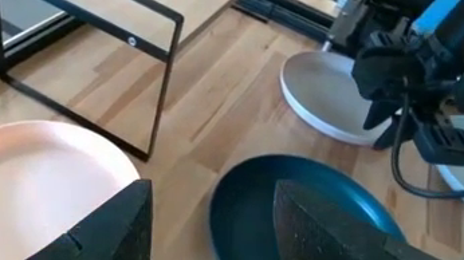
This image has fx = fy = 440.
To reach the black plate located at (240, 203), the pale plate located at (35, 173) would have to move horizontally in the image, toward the right.
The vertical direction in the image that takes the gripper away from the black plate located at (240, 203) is up.
